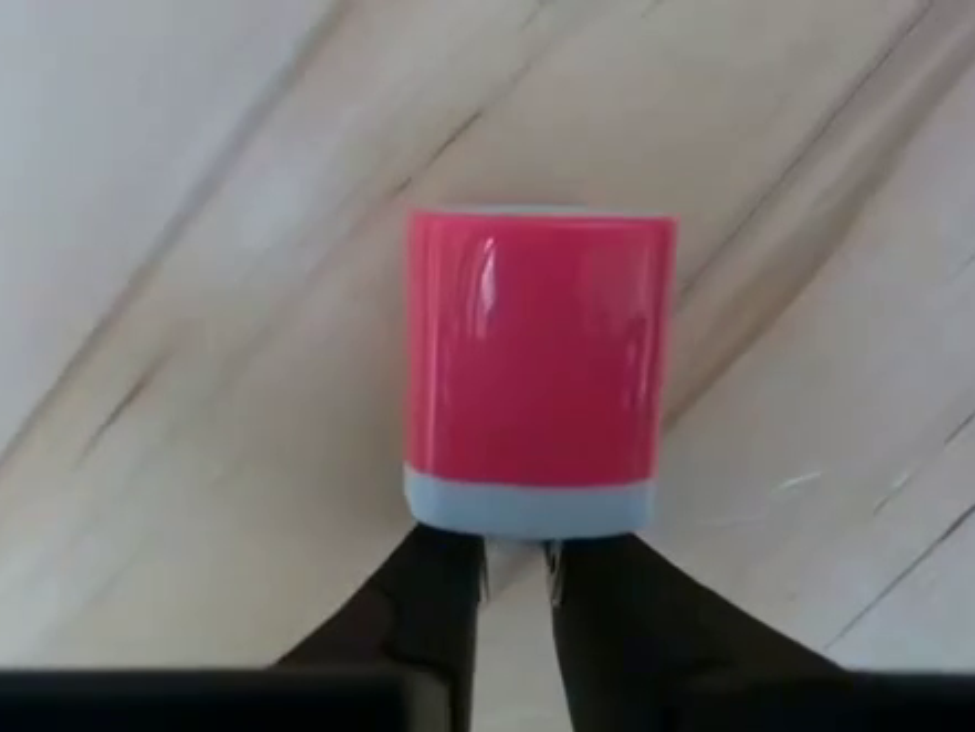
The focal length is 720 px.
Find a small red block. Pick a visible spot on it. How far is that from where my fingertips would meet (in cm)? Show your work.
Where the fingertips would meet: pixel (515, 524), depth: about 10.9 cm
Small red block: pixel (538, 352), depth: about 7.9 cm
Ahead = object depth - fingertip depth = 7.9 - 10.9 = -3.0 cm
Right of the fingertips: about 0.0 cm
Down from the fingertips: about -2.4 cm
Distance = sqrt(ahead^2 + right^2 + down^2) = sqrt((-3.0)^2 + 0.0^2 + (-2.4)^2) = 3.8 cm
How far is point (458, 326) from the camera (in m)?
0.08
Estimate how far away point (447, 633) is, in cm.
6.5
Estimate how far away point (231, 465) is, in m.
0.10
